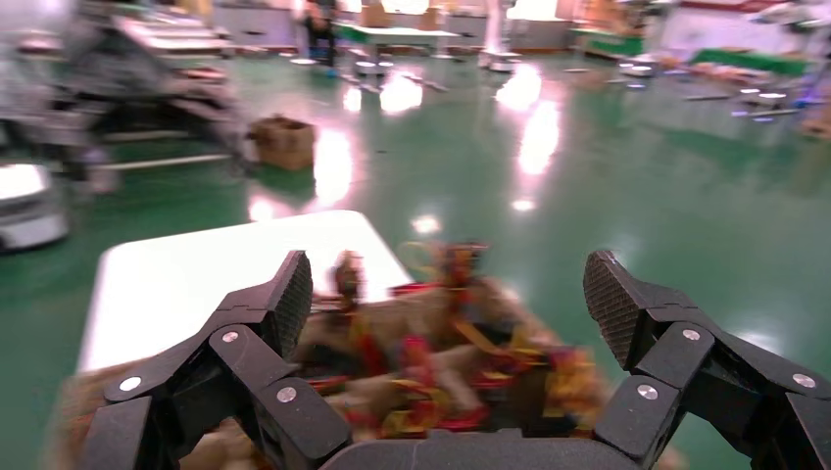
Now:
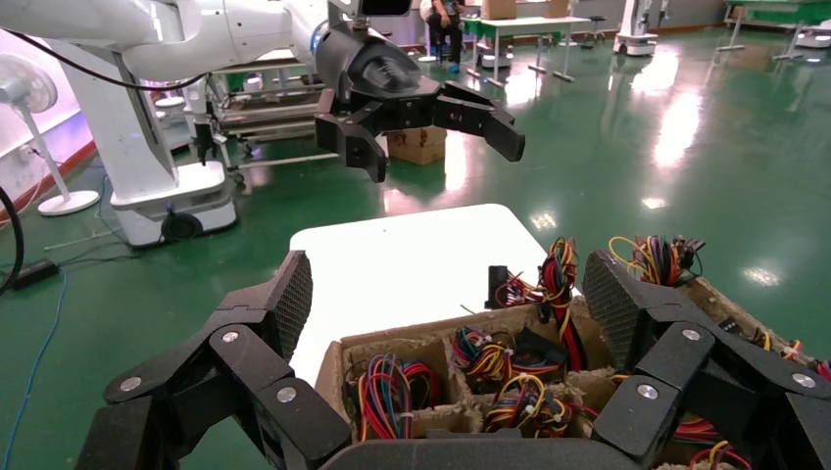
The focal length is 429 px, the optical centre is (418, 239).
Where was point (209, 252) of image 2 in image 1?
[22, 272]
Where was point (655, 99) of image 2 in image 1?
[517, 111]
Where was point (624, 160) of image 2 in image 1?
[490, 166]
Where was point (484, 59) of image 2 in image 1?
[359, 65]
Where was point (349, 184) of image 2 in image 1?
[211, 190]
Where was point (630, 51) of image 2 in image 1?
[496, 67]
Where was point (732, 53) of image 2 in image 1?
[576, 75]
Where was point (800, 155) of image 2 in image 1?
[628, 164]
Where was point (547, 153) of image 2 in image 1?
[420, 159]
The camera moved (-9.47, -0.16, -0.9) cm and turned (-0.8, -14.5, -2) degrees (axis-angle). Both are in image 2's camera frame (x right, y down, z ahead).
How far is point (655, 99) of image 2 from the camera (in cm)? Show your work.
Same point in image 1: (517, 111)
Lens distortion: small
With the camera's turn undone = (517, 111) rotated by (0.8, 14.5, 2) degrees = (647, 97)
Shift in x = 647 - 655 = -8 px, too small to triangulate
Estimated depth ≈ 386.7 cm
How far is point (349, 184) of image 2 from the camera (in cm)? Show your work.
Same point in image 1: (211, 190)
Lens distortion: small
With the camera's turn undone = (211, 190) rotated by (0.8, 14.5, 2) degrees = (334, 183)
Shift in x = 334 - 349 = -15 px
Pixels from centre = 334 - 418 = -84 px
Depth = (focal length · move right - pixels from centre · move ahead) / shift = (429 · (-9.47) - (-84) · (-0.9)) / (-15) = (-4062.63 - 75.6) / (-15) = -4138.23 / (-15) = 275.9 cm
